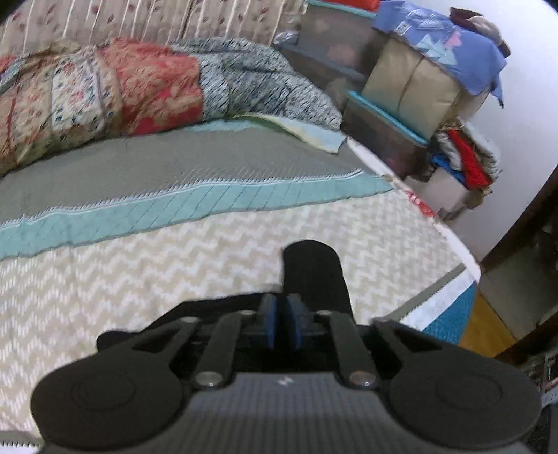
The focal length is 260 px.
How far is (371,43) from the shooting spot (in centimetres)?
77.7

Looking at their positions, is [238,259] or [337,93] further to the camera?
[337,93]

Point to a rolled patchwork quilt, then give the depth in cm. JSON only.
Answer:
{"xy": [146, 91], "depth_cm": 45.1}

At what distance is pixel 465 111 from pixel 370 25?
51.6 centimetres

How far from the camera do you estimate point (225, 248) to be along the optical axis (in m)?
0.379

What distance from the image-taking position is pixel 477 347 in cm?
111.9

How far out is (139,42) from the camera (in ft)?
1.751

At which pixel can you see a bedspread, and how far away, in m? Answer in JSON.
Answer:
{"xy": [174, 272], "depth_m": 0.330}

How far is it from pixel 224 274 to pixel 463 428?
0.338 m

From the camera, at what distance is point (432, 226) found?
0.641 meters

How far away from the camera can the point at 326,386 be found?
57mm

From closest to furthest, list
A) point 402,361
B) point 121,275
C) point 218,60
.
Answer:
point 402,361
point 121,275
point 218,60

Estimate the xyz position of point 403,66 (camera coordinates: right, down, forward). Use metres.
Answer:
(0.389, -0.580, 0.654)

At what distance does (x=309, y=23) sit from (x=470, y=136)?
0.964 meters

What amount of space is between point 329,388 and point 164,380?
42 mm

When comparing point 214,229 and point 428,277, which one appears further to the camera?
point 428,277

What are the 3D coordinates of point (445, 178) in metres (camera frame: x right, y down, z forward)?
(0.499, -0.199, 0.693)

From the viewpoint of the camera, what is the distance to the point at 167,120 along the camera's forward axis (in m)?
0.529

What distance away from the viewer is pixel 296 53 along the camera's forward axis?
1.002m

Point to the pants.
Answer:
[314,279]

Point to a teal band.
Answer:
(195, 206)
